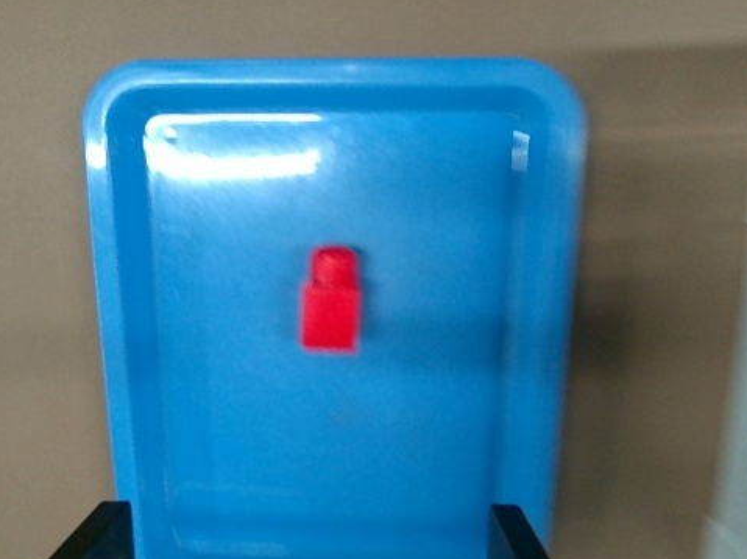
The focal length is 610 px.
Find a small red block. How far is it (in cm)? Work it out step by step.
Location: (331, 301)
Edge pixels: (332, 245), (332, 352)
Size in the image = 352 - 245 = 107 px
Physical size ≈ 6.2 cm
Depth = focal length · physical size / size in the image = 610 · 6.2 / 107 = 35.3 cm
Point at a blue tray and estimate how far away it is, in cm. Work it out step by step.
Location: (220, 430)
Edge pixels: (102, 340), (566, 340)
Size in the image = 566 - 102 = 464 px
Physical size ≈ 26.7 cm
Depth = focal length · physical size / size in the image = 610 · 26.7 / 464 = 35.1 cm
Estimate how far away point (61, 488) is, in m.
0.407
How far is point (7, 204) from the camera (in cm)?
36.2
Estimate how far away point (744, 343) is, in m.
0.360
